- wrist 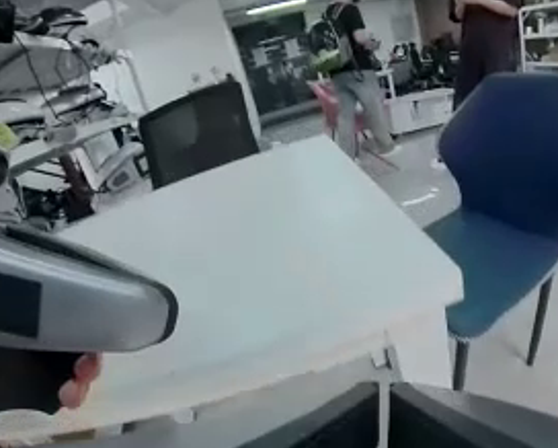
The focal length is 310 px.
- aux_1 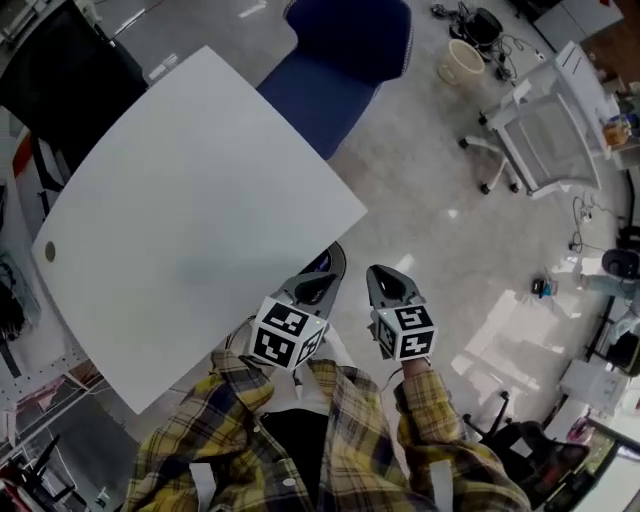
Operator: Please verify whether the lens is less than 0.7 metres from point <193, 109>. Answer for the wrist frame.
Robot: nope
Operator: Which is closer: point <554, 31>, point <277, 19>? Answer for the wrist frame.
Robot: point <554, 31>
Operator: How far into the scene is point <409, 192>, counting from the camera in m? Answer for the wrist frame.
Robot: 2.13
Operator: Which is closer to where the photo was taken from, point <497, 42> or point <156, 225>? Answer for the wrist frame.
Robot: point <156, 225>
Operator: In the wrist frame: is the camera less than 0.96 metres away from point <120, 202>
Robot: nope
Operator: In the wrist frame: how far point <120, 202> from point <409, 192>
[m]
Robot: 1.88
